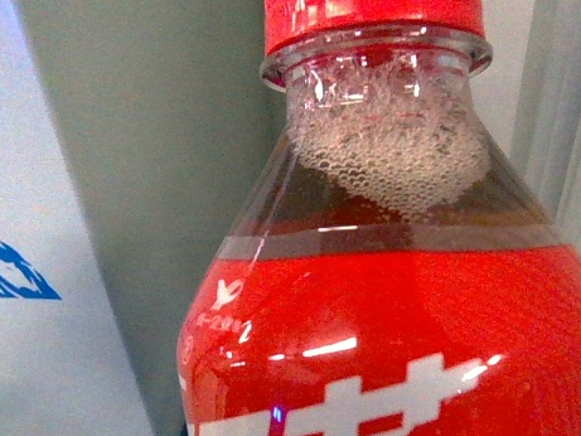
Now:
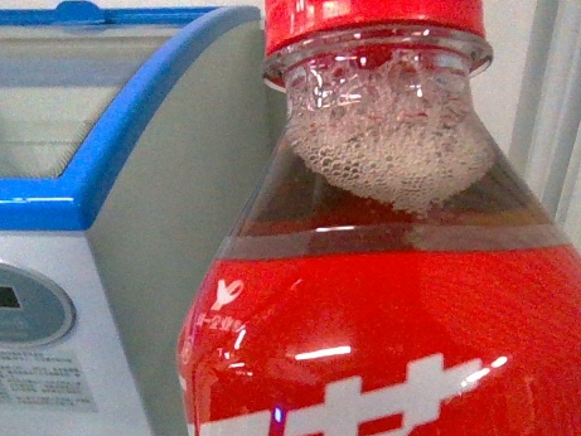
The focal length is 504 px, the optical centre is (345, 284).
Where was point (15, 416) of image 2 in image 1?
[12, 412]
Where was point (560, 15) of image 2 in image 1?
[560, 15]
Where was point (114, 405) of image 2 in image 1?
[111, 401]
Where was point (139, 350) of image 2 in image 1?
[136, 347]
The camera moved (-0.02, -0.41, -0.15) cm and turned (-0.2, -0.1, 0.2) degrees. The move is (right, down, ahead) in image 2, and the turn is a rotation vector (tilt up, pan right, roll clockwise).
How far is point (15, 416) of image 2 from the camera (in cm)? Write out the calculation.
Match in image 1: (12, 412)
Lens distortion: small
Corrected for the turn = (12, 412) rotated by (0.2, 0.1, -0.2) degrees = (14, 411)
Shift in y = 411 − 416 = -5 px, too small to triangulate
Depth by eye ≈ 41.6 cm
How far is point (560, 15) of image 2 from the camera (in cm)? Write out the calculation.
Match in image 1: (560, 15)
Lens distortion: small
Corrected for the turn = (560, 15) rotated by (0.2, 0.1, -0.2) degrees = (560, 12)
Shift in y = 12 − 15 = -3 px, too small to triangulate
Depth by eye ≈ 57.3 cm
